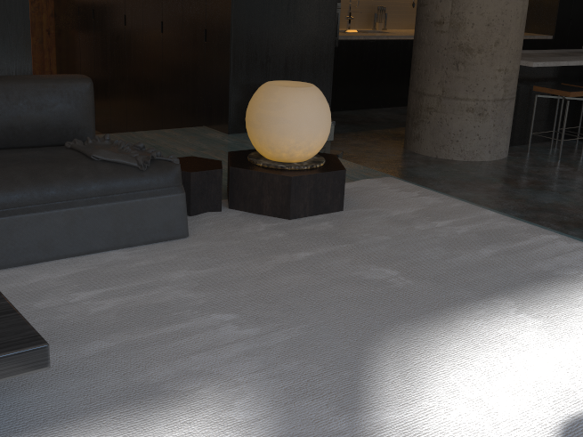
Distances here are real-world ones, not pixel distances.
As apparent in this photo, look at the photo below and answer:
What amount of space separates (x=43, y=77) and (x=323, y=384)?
217 centimetres

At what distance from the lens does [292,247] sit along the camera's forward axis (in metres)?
3.65

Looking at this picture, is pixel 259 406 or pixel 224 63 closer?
pixel 259 406

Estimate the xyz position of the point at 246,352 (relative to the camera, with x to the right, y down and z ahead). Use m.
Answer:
(-0.15, 0.45, 2.64)

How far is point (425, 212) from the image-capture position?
4.32m

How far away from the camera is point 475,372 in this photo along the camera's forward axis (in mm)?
2573

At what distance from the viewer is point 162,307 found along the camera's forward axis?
2947 millimetres

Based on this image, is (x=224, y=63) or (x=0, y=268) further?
(x=224, y=63)

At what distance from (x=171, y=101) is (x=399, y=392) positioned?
482 centimetres

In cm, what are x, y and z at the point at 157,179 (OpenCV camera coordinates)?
(-60, -18, 356)

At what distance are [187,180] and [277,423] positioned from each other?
1.98m

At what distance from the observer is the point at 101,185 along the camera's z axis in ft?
11.2

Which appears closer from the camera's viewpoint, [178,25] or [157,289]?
[157,289]

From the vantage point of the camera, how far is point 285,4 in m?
6.09

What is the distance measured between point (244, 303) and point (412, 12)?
960cm

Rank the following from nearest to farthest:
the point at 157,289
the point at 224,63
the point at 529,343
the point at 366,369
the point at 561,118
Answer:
the point at 366,369
the point at 529,343
the point at 157,289
the point at 224,63
the point at 561,118

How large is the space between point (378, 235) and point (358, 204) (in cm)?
56

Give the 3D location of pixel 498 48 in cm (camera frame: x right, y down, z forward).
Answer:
(197, -161, 744)

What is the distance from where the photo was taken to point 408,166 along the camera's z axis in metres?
7.36

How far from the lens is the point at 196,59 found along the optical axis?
6.34 metres

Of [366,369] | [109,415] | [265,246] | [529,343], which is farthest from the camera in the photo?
[265,246]

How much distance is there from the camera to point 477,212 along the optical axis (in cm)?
437

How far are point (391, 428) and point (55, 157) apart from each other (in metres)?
2.01
